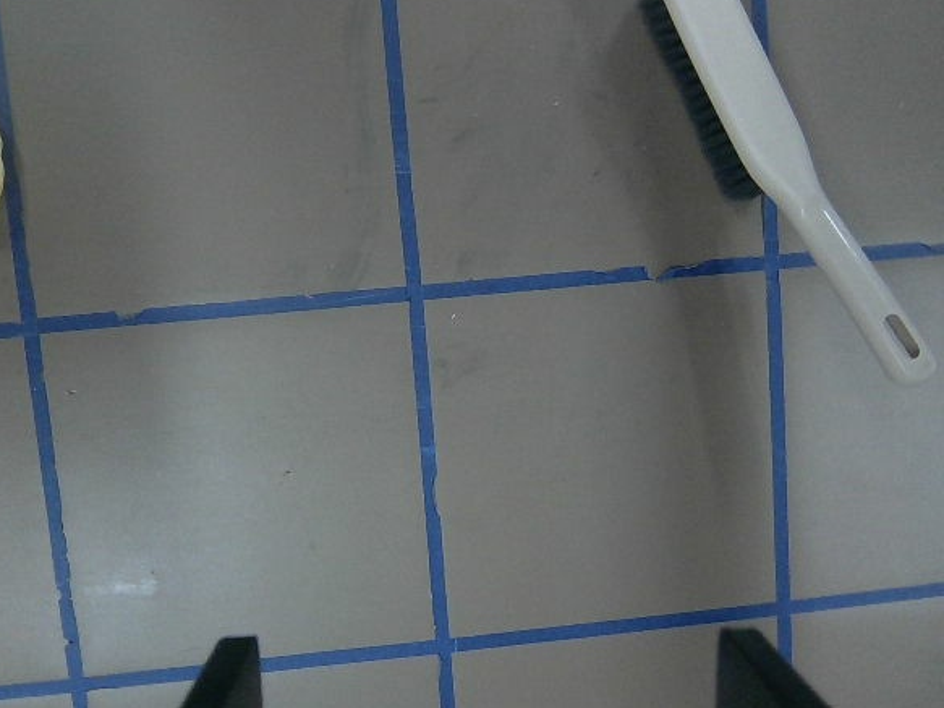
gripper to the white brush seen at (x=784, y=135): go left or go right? right
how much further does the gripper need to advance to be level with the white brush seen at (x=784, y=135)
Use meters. 0.293
